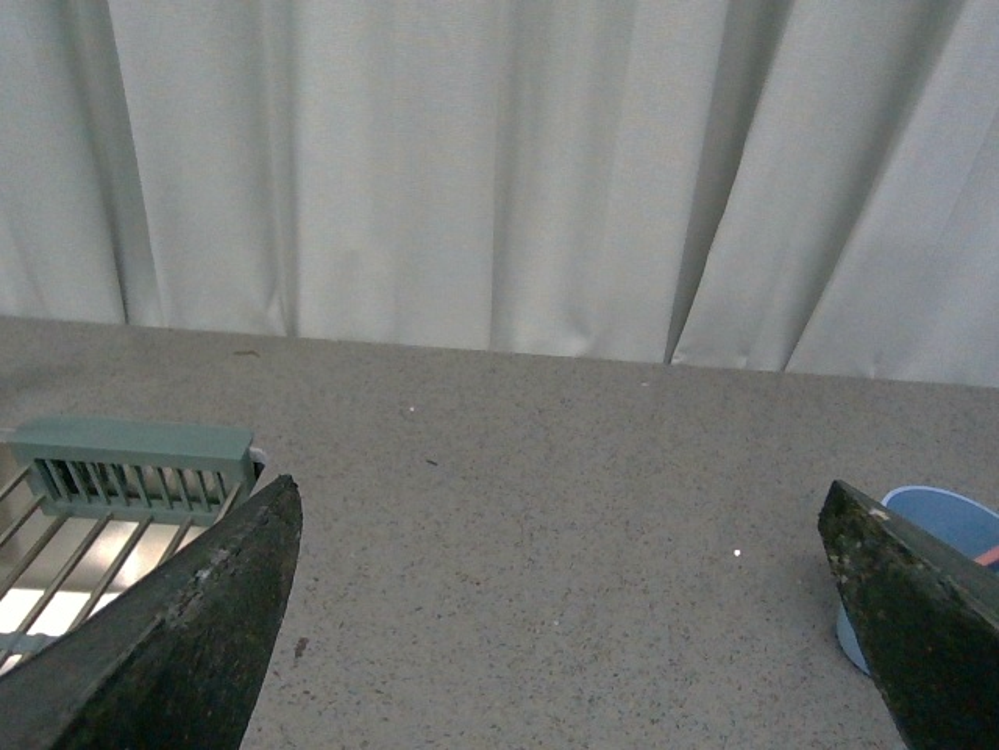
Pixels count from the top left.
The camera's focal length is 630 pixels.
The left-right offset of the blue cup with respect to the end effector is 27 centimetres to the right.
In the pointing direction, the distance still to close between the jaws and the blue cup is 21 centimetres.
